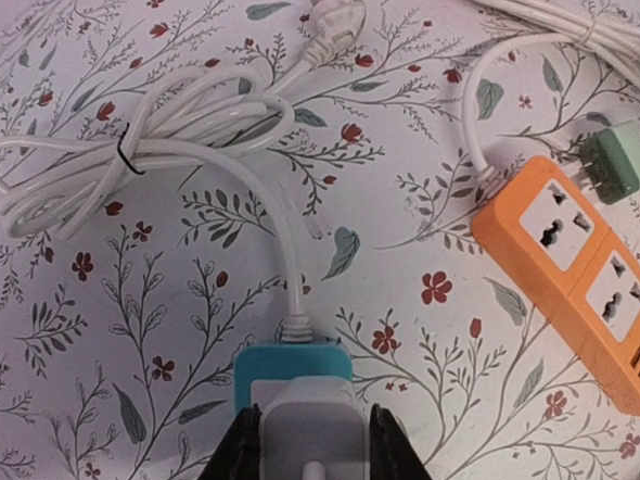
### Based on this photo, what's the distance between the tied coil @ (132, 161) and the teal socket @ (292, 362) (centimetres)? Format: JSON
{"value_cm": 12.3}

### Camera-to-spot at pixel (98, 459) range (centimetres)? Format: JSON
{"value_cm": 16.1}

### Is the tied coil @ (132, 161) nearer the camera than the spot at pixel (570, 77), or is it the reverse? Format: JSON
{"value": "tied coil @ (132, 161)"}

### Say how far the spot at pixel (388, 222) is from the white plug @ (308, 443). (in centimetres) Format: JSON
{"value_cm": 12.3}

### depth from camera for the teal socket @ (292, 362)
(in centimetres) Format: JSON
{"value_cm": 14.2}

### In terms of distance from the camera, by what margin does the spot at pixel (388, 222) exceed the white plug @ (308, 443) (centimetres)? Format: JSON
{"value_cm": 10.1}

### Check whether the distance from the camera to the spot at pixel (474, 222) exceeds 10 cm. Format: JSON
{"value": true}

